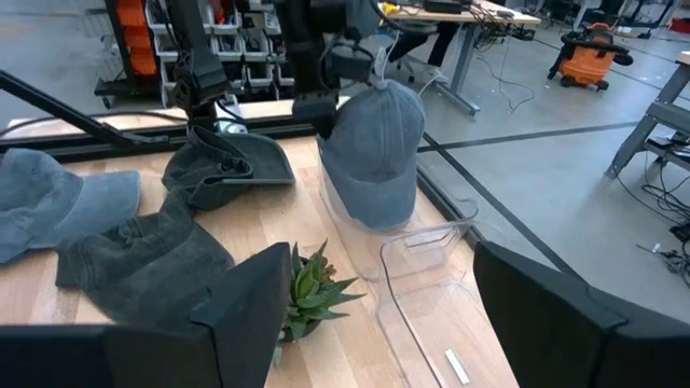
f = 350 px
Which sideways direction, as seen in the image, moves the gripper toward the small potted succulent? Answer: left
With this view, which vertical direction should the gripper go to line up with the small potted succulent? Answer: down
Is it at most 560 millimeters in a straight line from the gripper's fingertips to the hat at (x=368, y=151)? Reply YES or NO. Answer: YES
